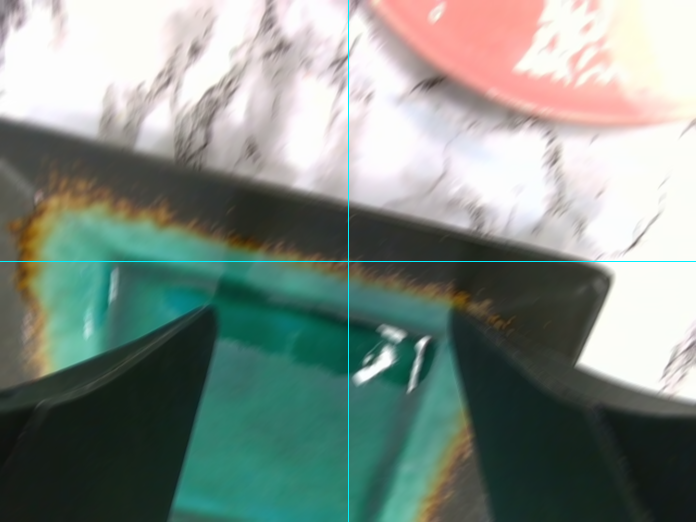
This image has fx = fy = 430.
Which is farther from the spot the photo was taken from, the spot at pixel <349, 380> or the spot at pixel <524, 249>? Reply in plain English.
Looking at the spot at pixel <349, 380> and the spot at pixel <524, 249>, the one further back is the spot at pixel <349, 380>.
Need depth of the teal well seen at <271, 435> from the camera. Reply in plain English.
The teal well seen at <271, 435> appears at a camera distance of 0.177 meters.
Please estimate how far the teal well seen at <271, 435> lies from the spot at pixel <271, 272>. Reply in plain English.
The teal well seen at <271, 435> and the spot at pixel <271, 272> are 0.073 meters apart.
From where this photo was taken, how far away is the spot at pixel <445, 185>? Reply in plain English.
From the viewpoint of this photo, the spot at pixel <445, 185> is 0.151 meters away.
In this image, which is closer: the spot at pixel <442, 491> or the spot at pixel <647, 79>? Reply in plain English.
Between the spot at pixel <442, 491> and the spot at pixel <647, 79>, the one more in the foreground is the spot at pixel <647, 79>.
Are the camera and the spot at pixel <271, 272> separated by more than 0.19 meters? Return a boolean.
false
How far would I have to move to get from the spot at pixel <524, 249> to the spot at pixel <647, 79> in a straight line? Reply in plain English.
distance from the spot at pixel <524, 249> to the spot at pixel <647, 79> is roughly 0.063 meters
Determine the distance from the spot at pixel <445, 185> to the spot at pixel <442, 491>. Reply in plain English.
From the spot at pixel <445, 185> to the spot at pixel <442, 491> it is 0.131 meters.
